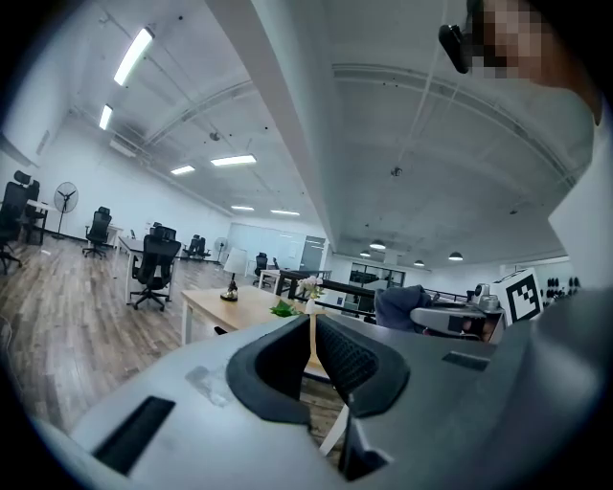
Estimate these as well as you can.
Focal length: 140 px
estimated depth of the surface at [350, 173]: 3.19 m
nearer to lens (the surface at [344, 174] / the surface at [347, 123]): the surface at [347, 123]
point-to-point distance the surface at [356, 165]–the surface at [350, 173]: 0.33 m
dist the surface at [395, 310] to the surface at [347, 123]: 2.83 m
distance from camera to the surface at [305, 156]: 1.29 m
est. distance the surface at [344, 174] to the surface at [305, 156]: 2.25 m
the surface at [356, 165] observed depth: 2.87 m
